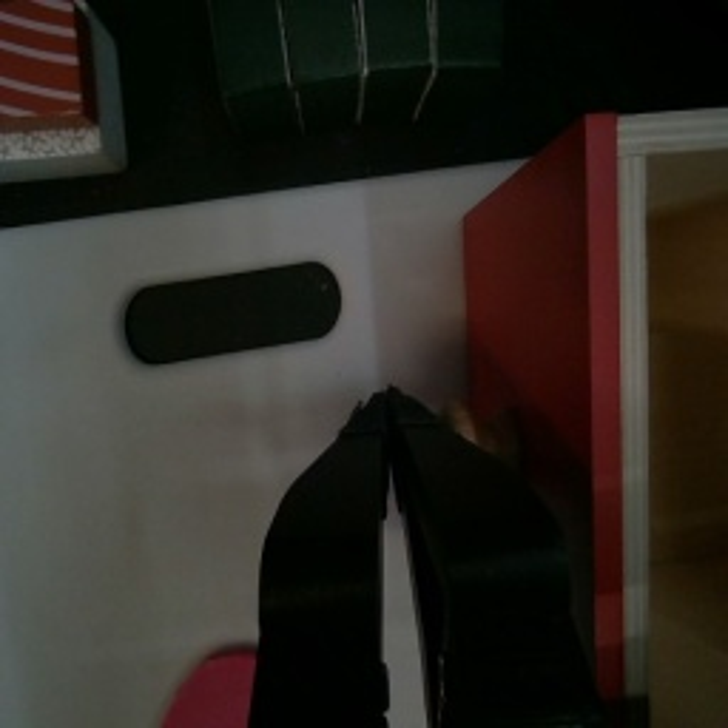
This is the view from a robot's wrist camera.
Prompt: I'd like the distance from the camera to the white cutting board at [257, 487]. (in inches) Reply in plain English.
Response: The white cutting board at [257, 487] sits 7.4 inches from the camera.

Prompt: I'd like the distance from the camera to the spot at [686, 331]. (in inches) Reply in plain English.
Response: The spot at [686, 331] sits 7.6 inches from the camera.

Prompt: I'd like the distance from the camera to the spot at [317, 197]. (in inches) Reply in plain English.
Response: The spot at [317, 197] sits 7.3 inches from the camera.

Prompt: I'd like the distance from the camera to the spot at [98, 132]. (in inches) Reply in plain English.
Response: The spot at [98, 132] sits 6.0 inches from the camera.

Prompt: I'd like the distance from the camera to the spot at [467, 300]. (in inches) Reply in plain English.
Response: The spot at [467, 300] sits 7.5 inches from the camera.

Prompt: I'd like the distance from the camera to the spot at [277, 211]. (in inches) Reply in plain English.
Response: The spot at [277, 211] sits 7.2 inches from the camera.

